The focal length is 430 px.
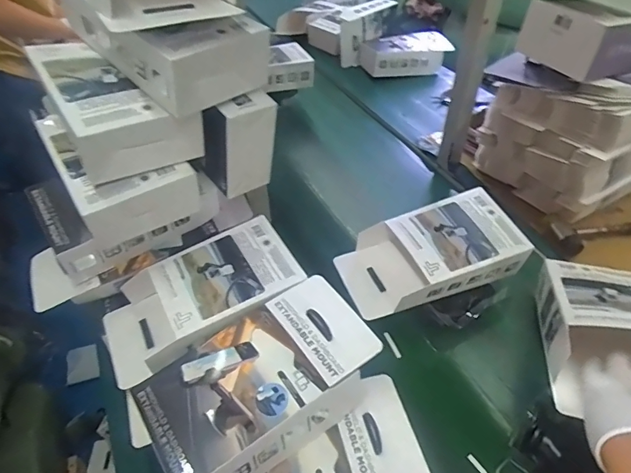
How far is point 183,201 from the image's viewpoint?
1.790 ft

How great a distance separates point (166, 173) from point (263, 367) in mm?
256

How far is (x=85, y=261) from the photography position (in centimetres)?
55.1

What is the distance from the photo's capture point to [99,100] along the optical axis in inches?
18.06

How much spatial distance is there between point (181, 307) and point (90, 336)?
1066 millimetres

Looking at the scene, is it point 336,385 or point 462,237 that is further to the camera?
point 462,237

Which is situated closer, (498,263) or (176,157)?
(176,157)

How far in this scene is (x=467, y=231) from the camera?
0.64 m

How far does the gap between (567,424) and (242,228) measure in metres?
0.48

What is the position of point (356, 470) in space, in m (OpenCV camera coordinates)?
(0.044, 0.255, 0.468)

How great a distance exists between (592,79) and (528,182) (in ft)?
0.69

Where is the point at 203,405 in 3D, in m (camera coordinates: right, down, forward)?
(-0.116, 0.174, 0.444)

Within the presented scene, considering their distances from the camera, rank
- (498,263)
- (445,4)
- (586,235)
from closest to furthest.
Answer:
(498,263), (586,235), (445,4)

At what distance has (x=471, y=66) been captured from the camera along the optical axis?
2.613ft

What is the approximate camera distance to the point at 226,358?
1.583 ft

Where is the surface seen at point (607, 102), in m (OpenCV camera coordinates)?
(0.468, -0.215, 0.691)

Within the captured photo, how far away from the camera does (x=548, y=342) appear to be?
1.936 ft

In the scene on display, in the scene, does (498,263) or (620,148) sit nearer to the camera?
(498,263)

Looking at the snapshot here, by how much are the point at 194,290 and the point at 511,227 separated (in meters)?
0.46

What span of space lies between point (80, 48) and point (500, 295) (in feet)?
2.17

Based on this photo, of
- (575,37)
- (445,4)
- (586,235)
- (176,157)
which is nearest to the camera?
(176,157)

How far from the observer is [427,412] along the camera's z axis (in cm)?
59.0

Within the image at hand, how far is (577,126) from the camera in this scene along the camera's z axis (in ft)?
2.41
